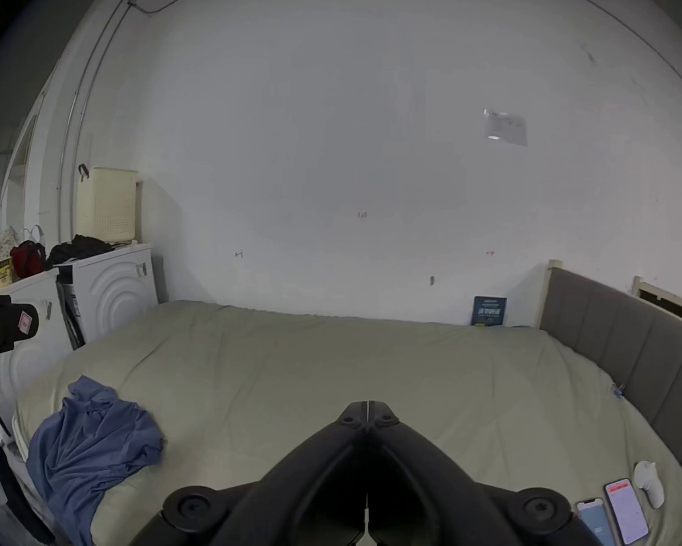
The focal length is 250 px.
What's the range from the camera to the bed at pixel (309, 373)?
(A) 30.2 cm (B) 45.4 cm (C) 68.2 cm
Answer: C
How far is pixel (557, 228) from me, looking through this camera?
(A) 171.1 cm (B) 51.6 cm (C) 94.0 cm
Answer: C
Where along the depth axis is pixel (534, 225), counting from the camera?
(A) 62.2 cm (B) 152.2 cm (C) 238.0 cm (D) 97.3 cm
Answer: D
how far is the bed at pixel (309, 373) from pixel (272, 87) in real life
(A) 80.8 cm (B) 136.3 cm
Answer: B
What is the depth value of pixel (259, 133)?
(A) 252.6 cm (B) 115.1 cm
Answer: B
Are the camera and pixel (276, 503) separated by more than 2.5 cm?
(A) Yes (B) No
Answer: A
